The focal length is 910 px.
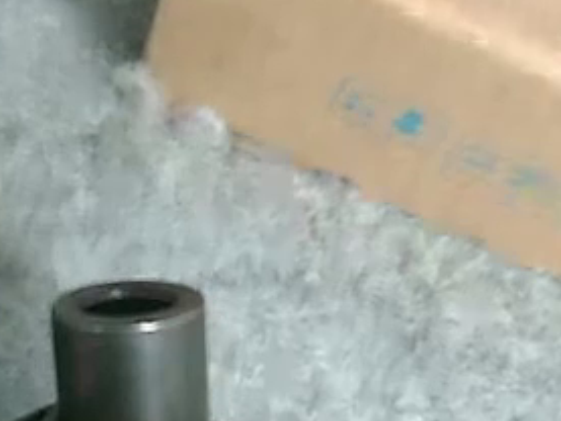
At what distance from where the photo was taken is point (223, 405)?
0.509 feet

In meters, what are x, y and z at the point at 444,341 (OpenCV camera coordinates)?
(0.030, 0.024, 0.173)

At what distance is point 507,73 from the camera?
0.141m

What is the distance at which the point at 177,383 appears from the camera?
10.9 cm

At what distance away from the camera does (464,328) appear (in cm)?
17.5

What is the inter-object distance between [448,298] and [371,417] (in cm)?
2.9

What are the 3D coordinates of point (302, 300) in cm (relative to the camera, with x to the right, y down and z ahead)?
(0.4, 1.7, 16.7)

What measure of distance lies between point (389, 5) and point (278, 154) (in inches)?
1.89

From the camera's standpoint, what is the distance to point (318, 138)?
170 millimetres

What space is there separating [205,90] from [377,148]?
33mm

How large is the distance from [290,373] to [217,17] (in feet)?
0.205

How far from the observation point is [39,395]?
146mm

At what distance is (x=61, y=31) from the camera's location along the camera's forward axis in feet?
0.575

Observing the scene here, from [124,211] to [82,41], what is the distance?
36mm

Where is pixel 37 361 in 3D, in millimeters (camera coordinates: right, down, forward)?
(-41, 25, 148)

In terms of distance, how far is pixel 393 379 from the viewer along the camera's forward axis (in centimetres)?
16.6

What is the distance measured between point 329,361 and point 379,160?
0.124 ft

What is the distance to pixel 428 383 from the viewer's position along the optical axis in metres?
0.168
